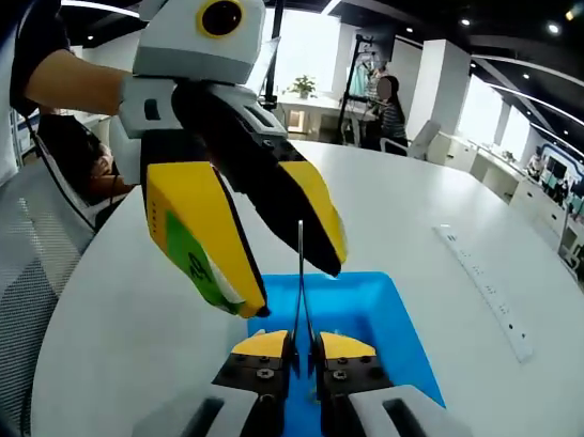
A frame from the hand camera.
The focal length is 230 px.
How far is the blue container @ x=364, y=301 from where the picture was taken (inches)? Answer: 7.7 inches.
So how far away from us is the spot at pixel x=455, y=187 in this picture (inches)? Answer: 22.9 inches.
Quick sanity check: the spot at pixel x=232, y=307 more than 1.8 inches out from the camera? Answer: Yes.
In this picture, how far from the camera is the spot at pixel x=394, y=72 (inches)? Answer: 127.8 inches.
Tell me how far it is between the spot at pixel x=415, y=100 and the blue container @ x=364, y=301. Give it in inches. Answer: 179.1 inches.
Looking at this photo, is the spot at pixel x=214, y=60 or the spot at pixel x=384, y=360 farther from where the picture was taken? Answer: The spot at pixel x=384, y=360.
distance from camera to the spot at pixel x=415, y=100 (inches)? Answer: 133.7 inches.
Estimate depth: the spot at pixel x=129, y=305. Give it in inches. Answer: 7.0 inches.
